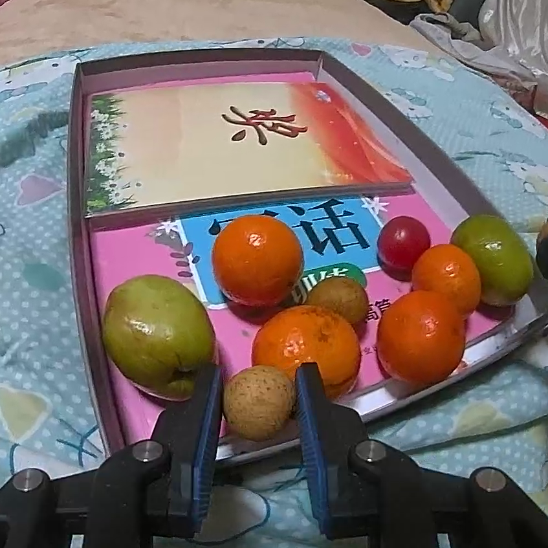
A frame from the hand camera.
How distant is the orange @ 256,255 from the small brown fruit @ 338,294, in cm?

Going straight from the small brown fruit @ 338,294 to the orange @ 256,255 covers 3.8 centimetres.

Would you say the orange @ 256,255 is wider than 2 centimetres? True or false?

true

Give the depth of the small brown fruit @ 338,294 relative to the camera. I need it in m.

From where the picture was taken, the small brown fruit @ 338,294 is about 0.163 metres away.

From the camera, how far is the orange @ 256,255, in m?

From where the picture was taken, the orange @ 256,255 is about 0.156 metres away.

